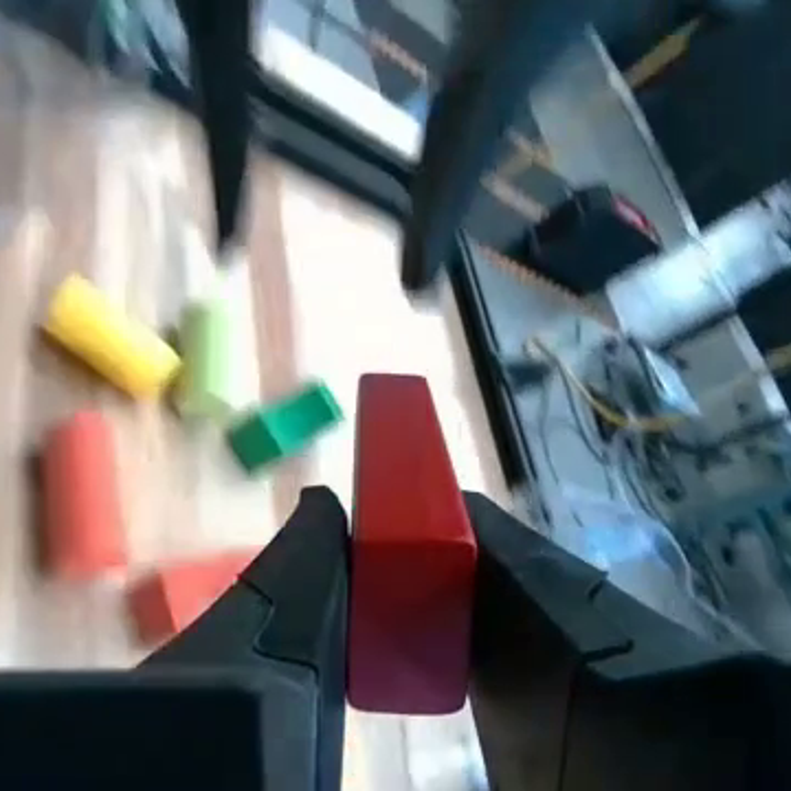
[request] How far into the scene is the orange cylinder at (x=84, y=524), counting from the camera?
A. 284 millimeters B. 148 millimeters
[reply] A.
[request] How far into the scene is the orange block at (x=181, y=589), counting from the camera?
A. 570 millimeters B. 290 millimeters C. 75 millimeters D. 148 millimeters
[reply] B.
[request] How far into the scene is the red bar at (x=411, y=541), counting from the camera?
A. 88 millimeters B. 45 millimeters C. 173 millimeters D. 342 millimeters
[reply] A.
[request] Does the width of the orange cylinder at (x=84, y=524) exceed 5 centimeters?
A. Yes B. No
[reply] B.
